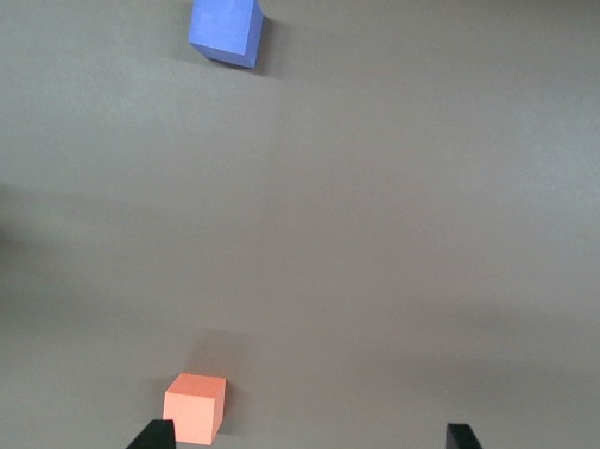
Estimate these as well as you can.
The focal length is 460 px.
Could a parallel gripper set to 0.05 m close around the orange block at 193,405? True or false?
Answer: false
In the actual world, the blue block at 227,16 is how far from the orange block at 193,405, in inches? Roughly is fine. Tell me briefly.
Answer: Between the blue block at 227,16 and the orange block at 193,405, the distance is 17 in.
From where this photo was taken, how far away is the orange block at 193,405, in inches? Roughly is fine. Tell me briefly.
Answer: The z-distance from the camera to the orange block at 193,405 is 22 in.
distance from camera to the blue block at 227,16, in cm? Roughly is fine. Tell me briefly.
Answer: The distance between the lens and the blue block at 227,16 is 47 cm.
